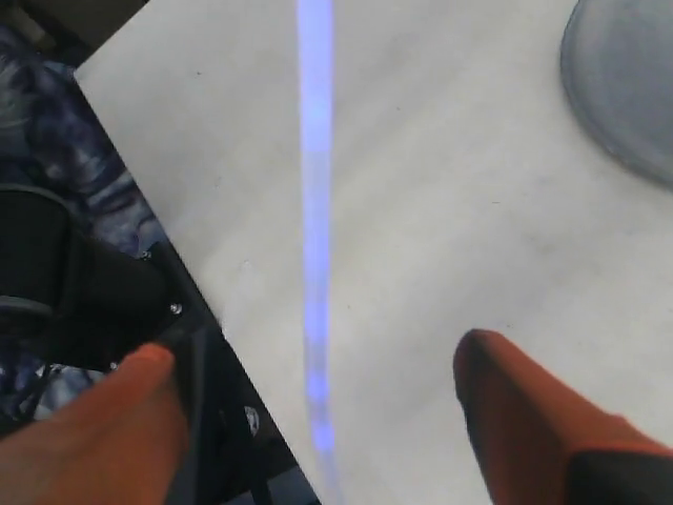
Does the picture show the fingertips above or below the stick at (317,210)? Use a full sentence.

In the picture, the fingertips are below the stick at (317,210).

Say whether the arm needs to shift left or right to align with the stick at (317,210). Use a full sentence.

In the photo, the stick at (317,210) is found to the left of the gripper.

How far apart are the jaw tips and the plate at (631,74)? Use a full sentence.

Measured at the fingertips, my distance to the plate at (631,74) is 14.5 in.

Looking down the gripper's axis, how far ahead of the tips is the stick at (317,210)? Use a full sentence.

The approach depth from the fingertips to the stick at (317,210) is about 13.1 in.

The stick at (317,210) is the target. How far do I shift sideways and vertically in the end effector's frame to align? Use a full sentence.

Aligning the claw with the stick at (317,210) in the end effector's frame takes 0.5 in to the left and 2.8 in down.

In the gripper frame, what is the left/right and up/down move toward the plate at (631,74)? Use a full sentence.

The alignment correction needed for the plate at (631,74) in the gripper's frame is 8.6 in to the right and 1.8 in up.

